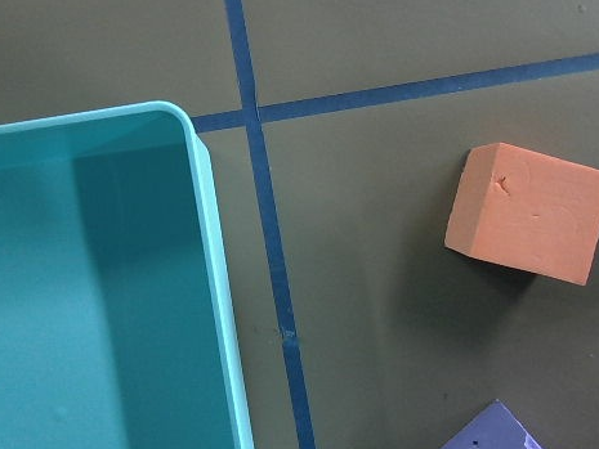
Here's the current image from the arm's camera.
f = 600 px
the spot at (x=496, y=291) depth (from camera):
364 mm.
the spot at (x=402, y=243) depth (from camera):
361 mm.
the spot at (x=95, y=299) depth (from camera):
360 mm.
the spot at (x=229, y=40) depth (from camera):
350 mm.
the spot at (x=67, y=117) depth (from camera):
253 mm.
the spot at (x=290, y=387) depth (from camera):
367 mm.
